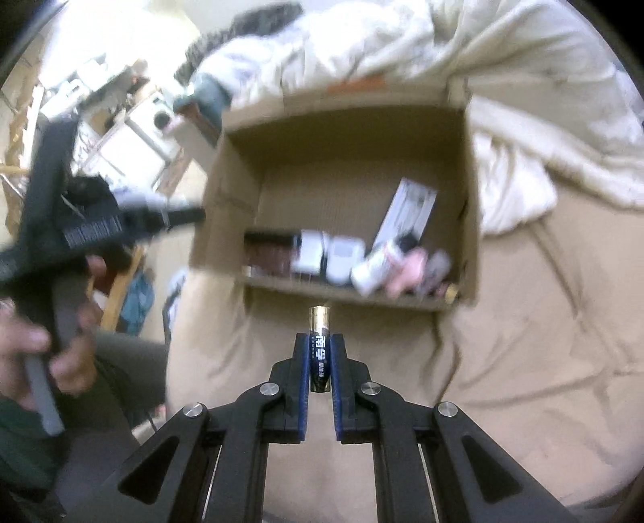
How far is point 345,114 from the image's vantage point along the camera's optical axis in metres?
0.23

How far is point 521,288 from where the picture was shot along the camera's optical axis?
0.705 ft

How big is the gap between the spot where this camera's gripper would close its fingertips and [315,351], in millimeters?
18

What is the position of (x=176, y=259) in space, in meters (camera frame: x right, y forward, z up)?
(-0.849, 1.296, 0.118)

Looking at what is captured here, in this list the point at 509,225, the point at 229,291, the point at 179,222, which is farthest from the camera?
the point at 229,291

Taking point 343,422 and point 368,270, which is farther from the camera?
point 368,270

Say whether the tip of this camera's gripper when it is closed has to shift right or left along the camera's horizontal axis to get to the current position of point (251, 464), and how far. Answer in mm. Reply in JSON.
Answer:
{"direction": "left", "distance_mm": 18}

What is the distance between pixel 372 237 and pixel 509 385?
0.23 m

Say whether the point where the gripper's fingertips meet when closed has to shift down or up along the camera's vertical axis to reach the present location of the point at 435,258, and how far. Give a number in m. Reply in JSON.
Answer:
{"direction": "up", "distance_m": 0.058}

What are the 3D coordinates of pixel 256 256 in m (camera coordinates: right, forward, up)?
(-0.088, 0.338, 0.032)

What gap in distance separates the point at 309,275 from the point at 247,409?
24.5cm

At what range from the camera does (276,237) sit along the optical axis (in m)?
0.31

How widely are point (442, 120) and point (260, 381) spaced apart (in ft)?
1.19

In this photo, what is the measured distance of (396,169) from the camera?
29.6cm

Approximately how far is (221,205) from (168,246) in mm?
1388

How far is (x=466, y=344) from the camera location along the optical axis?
0.22 m

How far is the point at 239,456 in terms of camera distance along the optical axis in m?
0.05

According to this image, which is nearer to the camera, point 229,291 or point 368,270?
point 368,270

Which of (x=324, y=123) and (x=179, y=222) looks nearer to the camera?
(x=179, y=222)

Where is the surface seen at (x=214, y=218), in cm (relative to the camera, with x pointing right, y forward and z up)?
(-14.3, 30.8, 8.3)

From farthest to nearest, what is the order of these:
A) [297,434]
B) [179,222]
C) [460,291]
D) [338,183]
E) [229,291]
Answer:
1. [229,291]
2. [338,183]
3. [460,291]
4. [179,222]
5. [297,434]

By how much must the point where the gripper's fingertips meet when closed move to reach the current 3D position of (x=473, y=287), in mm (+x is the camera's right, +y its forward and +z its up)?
(129, 52, 30)

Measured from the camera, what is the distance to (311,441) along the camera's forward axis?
224mm

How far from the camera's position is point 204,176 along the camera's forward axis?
5.439ft

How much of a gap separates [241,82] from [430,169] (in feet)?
1.82

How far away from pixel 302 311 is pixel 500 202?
0.930 feet

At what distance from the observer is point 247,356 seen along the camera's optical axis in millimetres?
298
